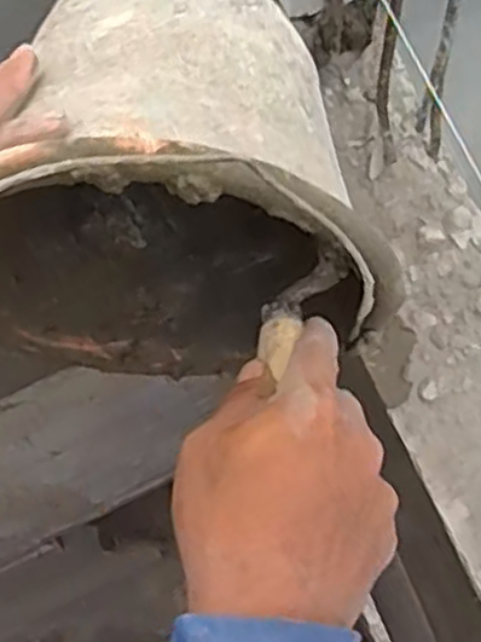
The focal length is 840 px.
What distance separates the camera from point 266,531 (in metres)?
0.304

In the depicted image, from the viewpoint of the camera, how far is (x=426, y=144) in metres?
0.726

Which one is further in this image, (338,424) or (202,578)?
(338,424)

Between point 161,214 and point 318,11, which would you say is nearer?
point 161,214

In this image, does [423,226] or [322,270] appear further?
[423,226]

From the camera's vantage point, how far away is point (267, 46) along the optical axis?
0.423 meters

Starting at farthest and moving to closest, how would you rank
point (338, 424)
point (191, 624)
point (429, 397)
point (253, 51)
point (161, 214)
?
point (429, 397), point (161, 214), point (253, 51), point (338, 424), point (191, 624)

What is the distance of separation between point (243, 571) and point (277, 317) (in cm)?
14.5

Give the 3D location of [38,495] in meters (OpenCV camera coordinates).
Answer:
(-0.377, 0.327, 1.594)

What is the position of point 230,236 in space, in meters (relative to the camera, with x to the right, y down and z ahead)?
(-0.006, -0.055, 0.554)

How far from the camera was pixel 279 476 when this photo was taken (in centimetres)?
31.3

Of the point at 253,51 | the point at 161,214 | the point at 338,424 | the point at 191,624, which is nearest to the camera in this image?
the point at 191,624

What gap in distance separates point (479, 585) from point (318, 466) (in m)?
0.357

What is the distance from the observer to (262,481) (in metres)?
0.313

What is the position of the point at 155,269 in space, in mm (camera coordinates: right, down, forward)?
(-55, -34, 556)

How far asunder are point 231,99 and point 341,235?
0.276 ft

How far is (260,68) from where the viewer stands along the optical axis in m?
0.409

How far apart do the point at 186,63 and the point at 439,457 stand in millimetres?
384

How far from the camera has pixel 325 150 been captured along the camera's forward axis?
424 millimetres

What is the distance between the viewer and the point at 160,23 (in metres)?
0.405

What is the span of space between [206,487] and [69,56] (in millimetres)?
218

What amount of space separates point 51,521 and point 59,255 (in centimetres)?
142.5

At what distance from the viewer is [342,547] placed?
31.6 cm
